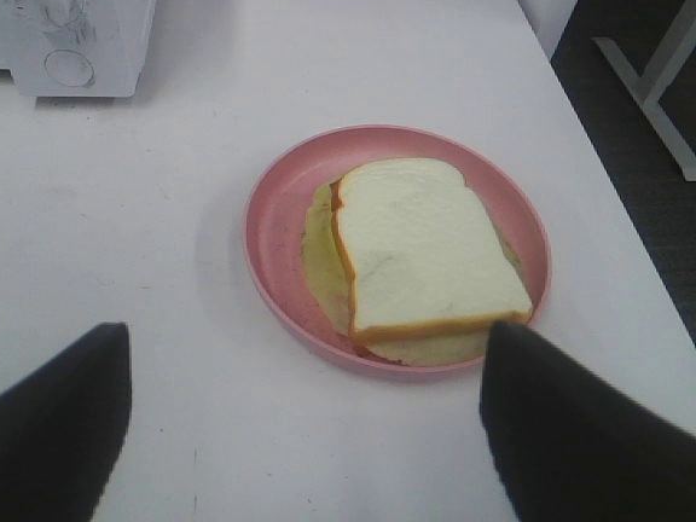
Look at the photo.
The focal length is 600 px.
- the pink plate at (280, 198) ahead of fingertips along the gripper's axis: 12.7 in
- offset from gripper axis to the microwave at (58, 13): Left 6.6 in / up 1.9 in
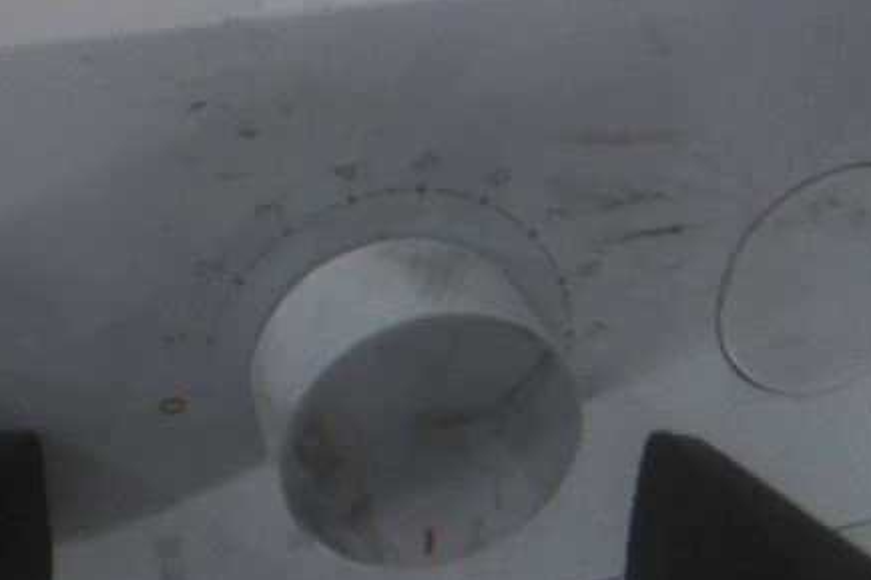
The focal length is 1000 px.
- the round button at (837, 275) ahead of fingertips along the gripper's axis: 1.0 in
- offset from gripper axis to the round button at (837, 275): Right 2.7 in / up 0.7 in
